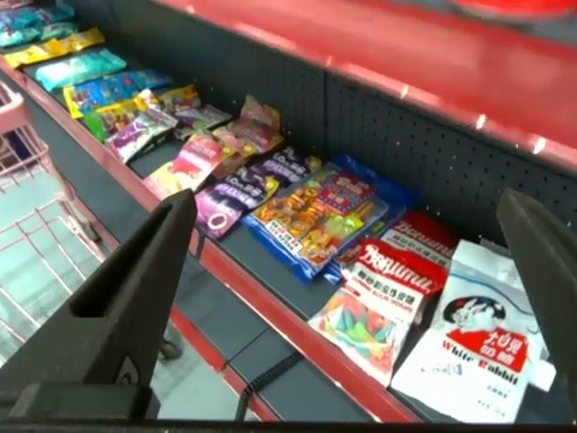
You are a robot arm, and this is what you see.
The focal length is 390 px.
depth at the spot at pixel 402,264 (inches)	21.1
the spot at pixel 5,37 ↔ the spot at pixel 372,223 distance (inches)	52.9
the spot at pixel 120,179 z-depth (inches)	32.4
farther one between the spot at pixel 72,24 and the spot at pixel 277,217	spot at pixel 72,24
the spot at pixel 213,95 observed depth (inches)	39.5
